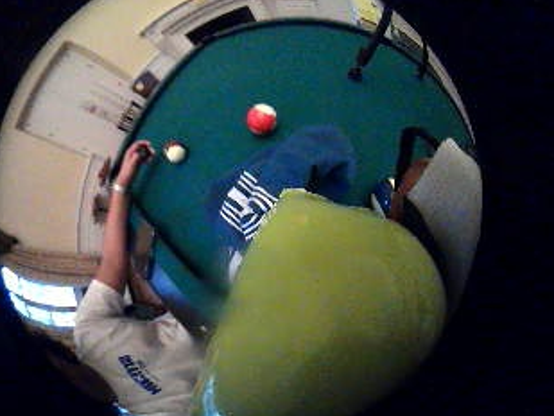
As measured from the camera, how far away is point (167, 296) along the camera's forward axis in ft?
0.71

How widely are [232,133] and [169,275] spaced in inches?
13.55

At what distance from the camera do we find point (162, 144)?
34.4cm

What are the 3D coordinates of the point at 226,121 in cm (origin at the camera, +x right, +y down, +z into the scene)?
(-11.3, -21.3, 28.3)

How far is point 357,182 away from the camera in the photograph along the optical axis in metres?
0.21

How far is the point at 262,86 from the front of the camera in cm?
27.7

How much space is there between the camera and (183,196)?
0.930 feet

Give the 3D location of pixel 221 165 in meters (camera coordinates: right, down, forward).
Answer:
(-0.114, -0.089, 0.266)

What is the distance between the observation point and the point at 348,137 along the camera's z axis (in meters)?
0.23

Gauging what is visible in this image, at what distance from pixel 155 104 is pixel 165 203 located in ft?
2.23

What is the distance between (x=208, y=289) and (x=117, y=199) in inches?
15.23

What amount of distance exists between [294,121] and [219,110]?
0.21 m

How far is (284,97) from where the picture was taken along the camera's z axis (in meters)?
0.26

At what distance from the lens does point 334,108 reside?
0.778ft

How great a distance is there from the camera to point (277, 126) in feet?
0.82

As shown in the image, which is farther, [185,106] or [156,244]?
[185,106]

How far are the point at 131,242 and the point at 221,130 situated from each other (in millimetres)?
430

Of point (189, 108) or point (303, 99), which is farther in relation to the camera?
point (189, 108)

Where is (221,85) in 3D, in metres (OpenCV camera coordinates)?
(-0.155, -0.396, 0.317)

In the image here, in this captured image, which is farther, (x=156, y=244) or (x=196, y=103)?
(x=196, y=103)

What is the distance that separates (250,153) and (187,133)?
23.9 cm
